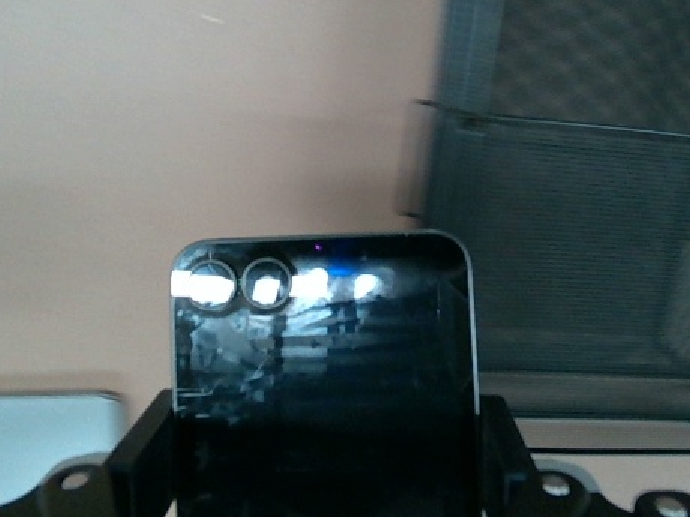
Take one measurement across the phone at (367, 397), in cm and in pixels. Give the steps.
Physical span: about 7.6 cm
Edges: (174, 404), (475, 394)
Span in pixels = sqrt((475 - 174)^2 + (404 - 394)^2) = 301 px
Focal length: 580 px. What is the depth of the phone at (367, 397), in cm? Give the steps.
Distance from the camera = focal length * physical span / span in pixels = 580 * 7.6 / 301 = 14.6 cm
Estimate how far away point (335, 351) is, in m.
0.15
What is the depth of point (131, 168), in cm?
43.0
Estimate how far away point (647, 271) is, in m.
0.50
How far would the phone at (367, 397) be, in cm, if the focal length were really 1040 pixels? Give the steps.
Distance from the camera = focal length * physical span / span in pixels = 1040 * 7.6 / 301 = 26.3 cm
